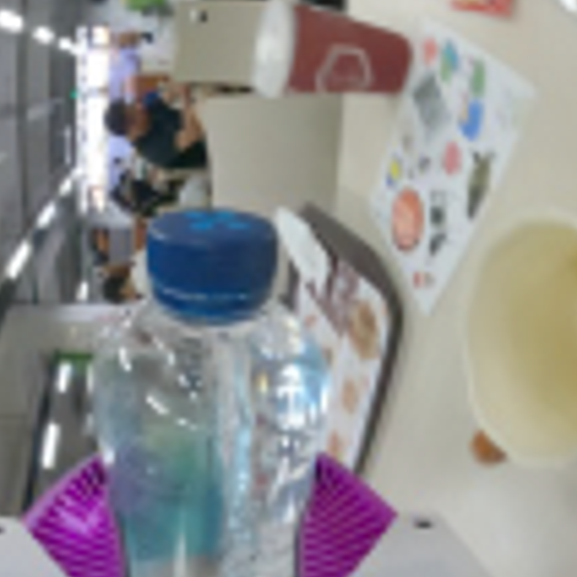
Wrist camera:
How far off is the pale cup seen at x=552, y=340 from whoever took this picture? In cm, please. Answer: 20.2 cm.
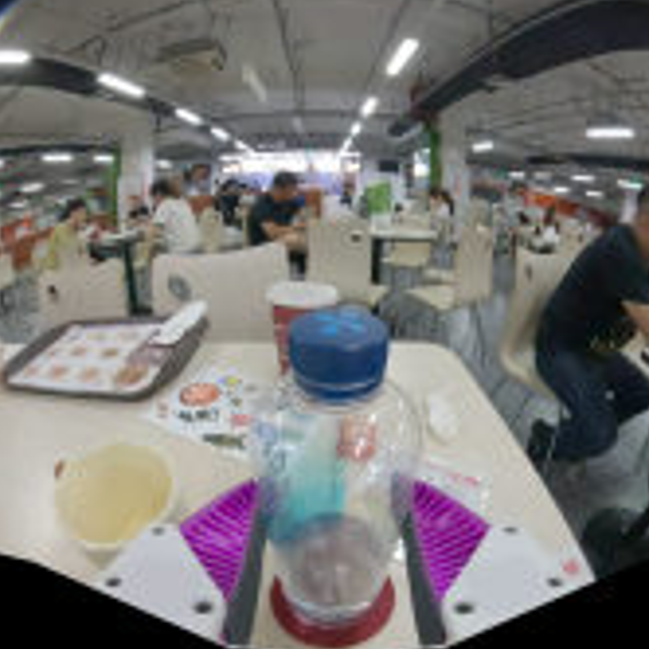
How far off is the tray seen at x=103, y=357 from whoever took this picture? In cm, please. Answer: 50.6 cm.
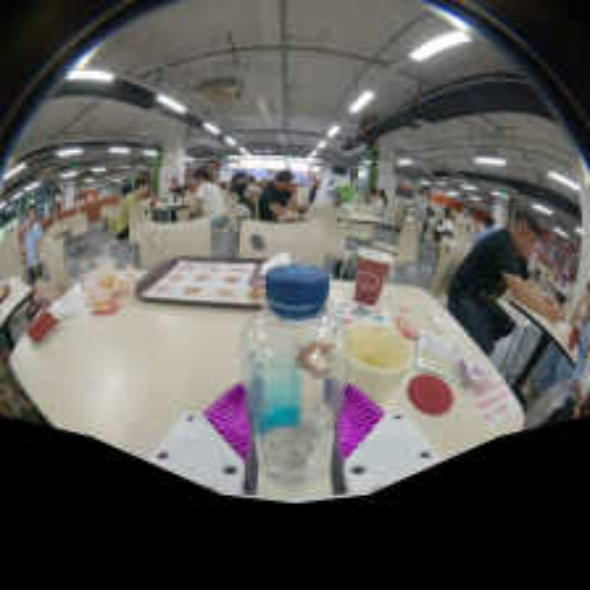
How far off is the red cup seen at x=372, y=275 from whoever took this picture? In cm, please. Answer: 51.4 cm.
